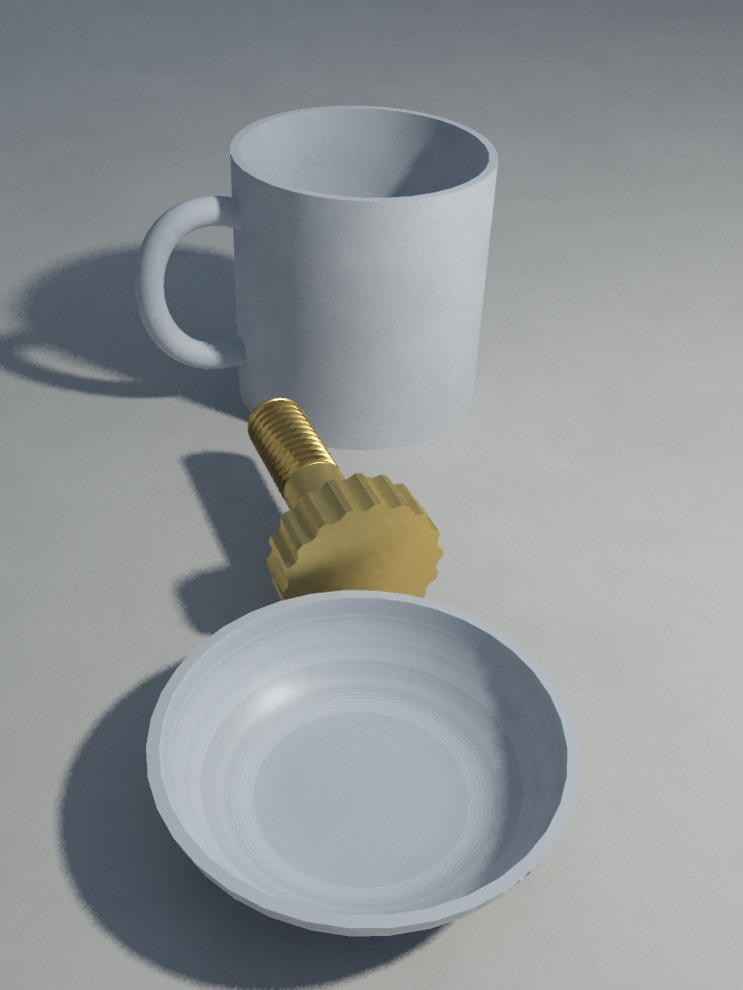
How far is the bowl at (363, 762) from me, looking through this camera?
0.287 m

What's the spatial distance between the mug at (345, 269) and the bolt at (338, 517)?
0.101 m

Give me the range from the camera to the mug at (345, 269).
0.364 m

